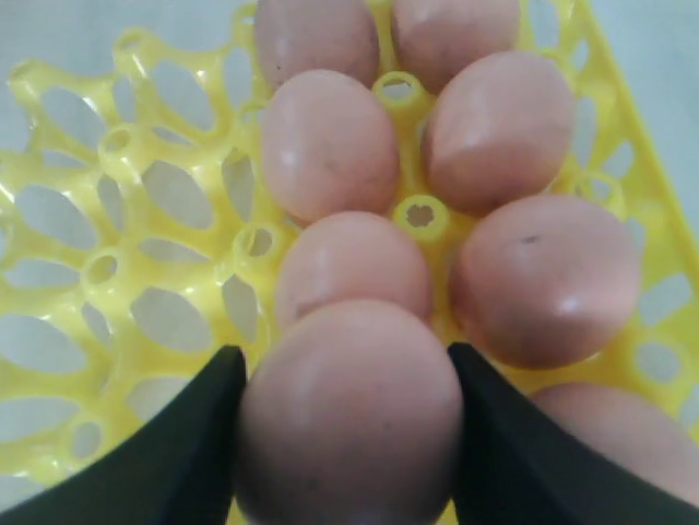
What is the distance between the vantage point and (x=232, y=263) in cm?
16.4

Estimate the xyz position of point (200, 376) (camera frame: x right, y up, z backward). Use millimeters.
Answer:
(-28, -26, -102)

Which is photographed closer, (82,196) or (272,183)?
(272,183)

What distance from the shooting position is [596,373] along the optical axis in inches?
5.25

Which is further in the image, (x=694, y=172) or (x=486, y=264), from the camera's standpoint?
(x=694, y=172)

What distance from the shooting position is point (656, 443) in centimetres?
10.5

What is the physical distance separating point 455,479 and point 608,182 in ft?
0.32

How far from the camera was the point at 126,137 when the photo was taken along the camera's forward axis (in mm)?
189

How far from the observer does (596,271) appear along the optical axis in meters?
0.12

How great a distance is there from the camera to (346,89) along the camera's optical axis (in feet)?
0.49

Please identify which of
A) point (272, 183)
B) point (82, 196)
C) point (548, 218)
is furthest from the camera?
point (82, 196)

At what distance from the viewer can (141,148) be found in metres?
0.19

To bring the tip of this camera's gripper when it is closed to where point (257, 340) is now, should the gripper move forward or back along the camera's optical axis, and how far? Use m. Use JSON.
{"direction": "forward", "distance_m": 0.047}

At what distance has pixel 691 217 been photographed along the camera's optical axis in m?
0.20

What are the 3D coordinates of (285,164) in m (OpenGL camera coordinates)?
(-0.017, 0.021, -0.148)

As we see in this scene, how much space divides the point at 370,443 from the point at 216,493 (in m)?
0.03

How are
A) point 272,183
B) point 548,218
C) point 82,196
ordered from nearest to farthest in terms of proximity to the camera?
point 548,218 → point 272,183 → point 82,196

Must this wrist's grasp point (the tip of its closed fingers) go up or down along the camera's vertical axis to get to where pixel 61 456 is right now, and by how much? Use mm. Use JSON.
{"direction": "down", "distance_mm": 28}

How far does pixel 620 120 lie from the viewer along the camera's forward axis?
17.5cm

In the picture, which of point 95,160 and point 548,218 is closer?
point 548,218

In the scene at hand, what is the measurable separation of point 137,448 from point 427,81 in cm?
14.3

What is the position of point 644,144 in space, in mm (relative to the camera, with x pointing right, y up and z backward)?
(92, 29, -167)

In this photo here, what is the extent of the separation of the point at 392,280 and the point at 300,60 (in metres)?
0.09

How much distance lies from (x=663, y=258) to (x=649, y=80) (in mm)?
104

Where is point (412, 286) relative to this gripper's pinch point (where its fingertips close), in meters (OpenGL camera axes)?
(0.016, 0.021, -0.009)

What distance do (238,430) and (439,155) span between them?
0.303 feet

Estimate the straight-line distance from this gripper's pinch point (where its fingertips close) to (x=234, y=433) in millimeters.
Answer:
30
